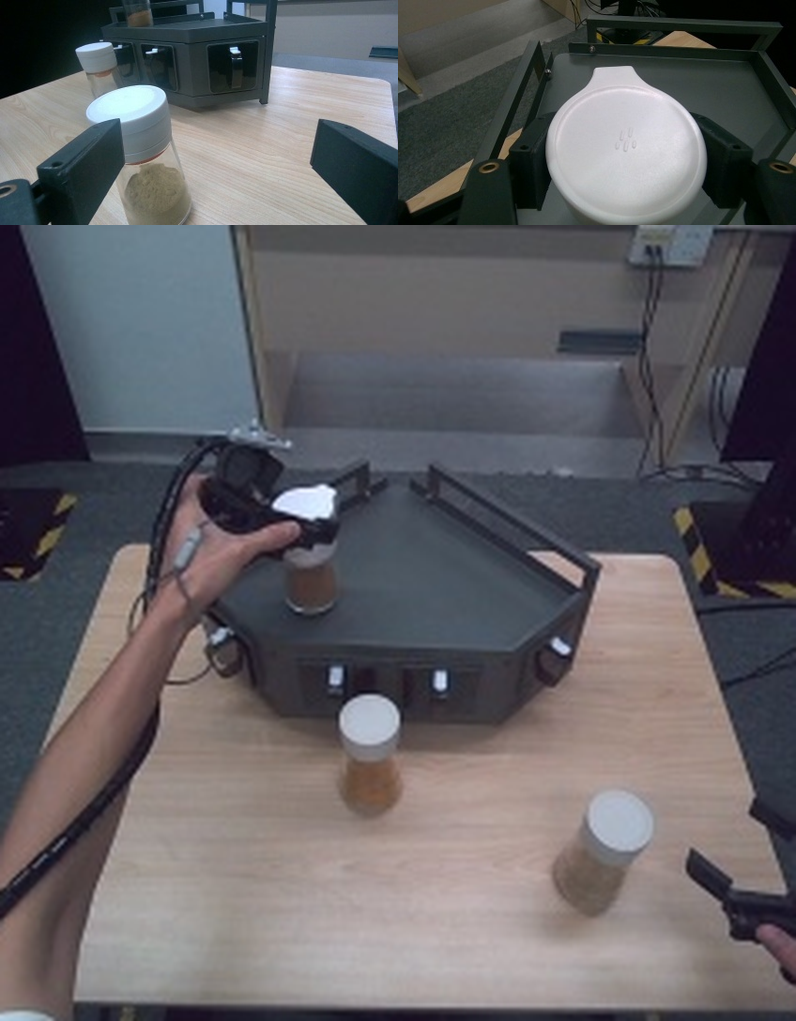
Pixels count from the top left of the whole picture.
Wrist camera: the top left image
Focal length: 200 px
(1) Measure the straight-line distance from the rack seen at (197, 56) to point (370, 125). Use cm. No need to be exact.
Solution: about 29 centimetres
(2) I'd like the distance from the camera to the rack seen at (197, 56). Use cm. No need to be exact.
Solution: about 33 centimetres
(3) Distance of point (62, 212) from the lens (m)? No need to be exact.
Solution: about 0.06 metres
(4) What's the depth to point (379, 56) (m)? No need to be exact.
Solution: about 1.22 metres
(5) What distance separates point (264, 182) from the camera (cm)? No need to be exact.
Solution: about 24 centimetres
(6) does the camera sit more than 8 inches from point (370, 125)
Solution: yes
